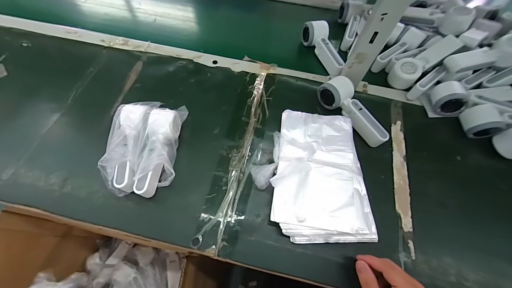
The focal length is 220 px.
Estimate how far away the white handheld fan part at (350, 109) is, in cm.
45.3
